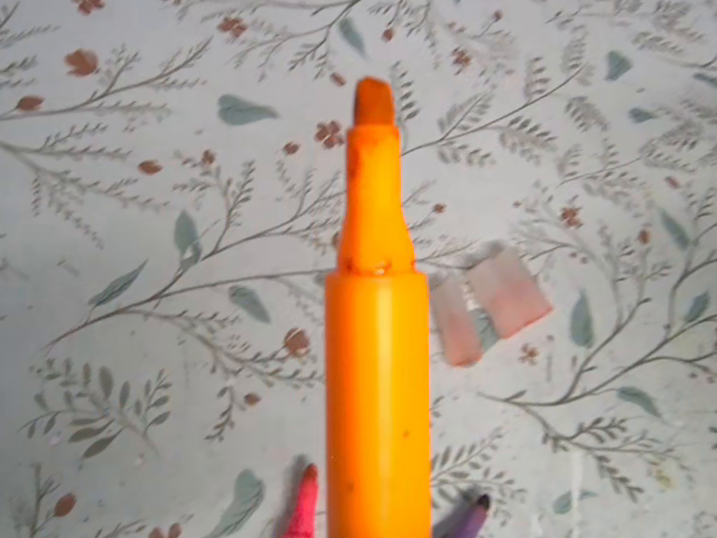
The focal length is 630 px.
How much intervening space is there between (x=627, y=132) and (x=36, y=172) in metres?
0.335

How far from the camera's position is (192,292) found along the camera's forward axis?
280 millimetres

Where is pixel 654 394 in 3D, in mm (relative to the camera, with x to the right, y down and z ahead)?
(151, 59, 318)

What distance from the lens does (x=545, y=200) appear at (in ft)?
1.152

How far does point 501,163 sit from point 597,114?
86mm

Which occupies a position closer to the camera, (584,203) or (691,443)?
(691,443)

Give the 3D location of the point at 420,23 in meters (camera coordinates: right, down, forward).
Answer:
(0.039, -0.143, 0.383)

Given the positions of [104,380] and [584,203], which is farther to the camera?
[584,203]

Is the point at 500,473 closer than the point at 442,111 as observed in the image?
Yes

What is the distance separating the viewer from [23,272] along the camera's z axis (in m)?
0.265

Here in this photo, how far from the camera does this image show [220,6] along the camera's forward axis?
0.348 meters

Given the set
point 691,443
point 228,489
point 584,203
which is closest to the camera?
point 228,489

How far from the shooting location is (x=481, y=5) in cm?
40.5

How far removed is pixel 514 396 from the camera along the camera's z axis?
29.9cm

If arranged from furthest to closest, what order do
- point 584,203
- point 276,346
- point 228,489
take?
point 584,203
point 276,346
point 228,489

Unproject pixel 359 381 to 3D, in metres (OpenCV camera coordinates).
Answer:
(0.000, 0.014, 0.086)

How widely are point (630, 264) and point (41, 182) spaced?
0.303 m

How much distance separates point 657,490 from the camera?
11.73 inches

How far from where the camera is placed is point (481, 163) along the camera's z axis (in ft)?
1.149

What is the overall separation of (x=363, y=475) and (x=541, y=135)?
0.322 metres

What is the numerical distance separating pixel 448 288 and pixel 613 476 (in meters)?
0.112

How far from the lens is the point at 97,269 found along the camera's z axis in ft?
0.897

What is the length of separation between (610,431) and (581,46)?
24.2cm
